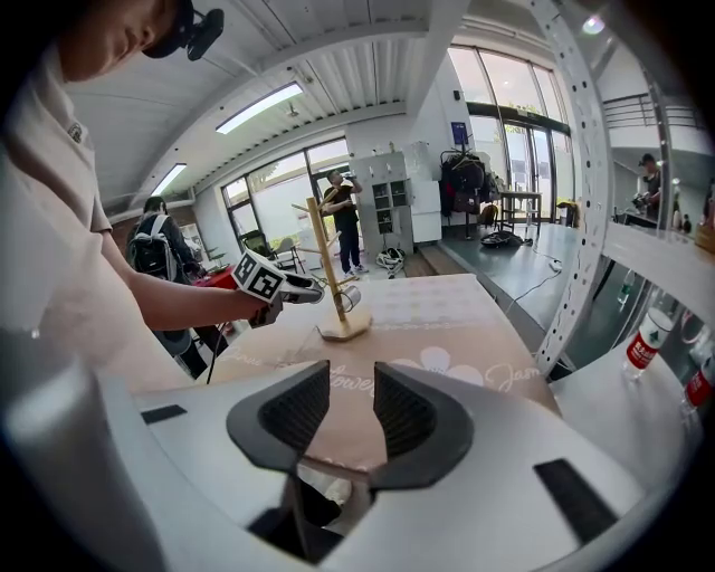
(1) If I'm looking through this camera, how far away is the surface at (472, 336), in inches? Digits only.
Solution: 13.0
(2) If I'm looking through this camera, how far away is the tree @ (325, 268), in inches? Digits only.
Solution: 15.9
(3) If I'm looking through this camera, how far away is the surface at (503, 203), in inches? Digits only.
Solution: 94.7
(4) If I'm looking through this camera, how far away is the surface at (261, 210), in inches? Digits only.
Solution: 145.9
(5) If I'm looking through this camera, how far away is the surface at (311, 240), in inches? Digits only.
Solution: 132.4
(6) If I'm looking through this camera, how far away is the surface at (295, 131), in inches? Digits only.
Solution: 101.9
